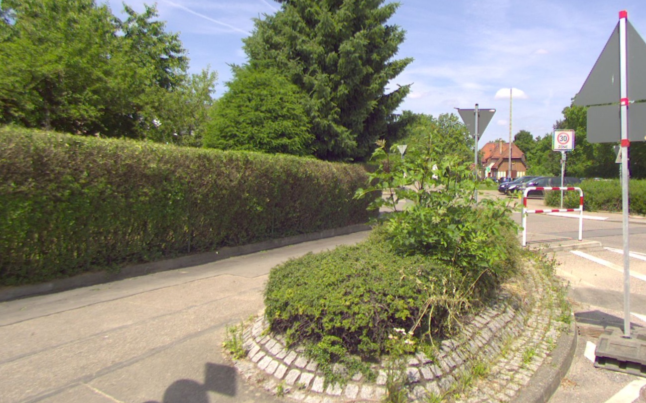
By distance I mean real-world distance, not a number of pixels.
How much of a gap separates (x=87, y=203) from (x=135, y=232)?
0.77 m

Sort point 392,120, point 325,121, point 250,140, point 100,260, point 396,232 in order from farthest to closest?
point 392,120 > point 325,121 > point 250,140 > point 100,260 > point 396,232

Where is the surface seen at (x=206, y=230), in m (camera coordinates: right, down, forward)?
(-1.78, 0.43, 7.67)

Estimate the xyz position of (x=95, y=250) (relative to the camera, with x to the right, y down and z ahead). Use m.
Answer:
(-2.76, 0.57, 6.10)

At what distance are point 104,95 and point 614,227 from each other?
16.2 m

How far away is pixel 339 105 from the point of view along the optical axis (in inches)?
462

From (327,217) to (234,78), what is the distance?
3.52 meters

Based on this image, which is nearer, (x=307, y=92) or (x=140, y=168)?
(x=140, y=168)

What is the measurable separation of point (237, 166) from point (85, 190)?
2742mm

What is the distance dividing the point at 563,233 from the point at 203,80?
13351 mm

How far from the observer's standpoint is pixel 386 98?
12.6 meters

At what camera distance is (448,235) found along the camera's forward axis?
4.24m

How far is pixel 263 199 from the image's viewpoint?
28.4ft

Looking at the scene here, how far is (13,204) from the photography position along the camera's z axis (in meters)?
5.08

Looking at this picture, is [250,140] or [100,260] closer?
[100,260]

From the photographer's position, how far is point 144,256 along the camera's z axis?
21.8 ft

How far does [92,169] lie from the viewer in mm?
5860

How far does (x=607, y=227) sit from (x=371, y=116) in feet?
29.4

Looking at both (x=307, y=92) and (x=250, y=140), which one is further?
(x=307, y=92)

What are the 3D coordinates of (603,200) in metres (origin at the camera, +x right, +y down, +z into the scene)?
(11.80, -0.06, 20.51)

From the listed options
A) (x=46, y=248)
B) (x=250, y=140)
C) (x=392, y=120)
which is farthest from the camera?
(x=392, y=120)

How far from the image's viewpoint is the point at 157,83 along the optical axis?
16.8 meters

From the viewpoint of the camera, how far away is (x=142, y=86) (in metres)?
16.9
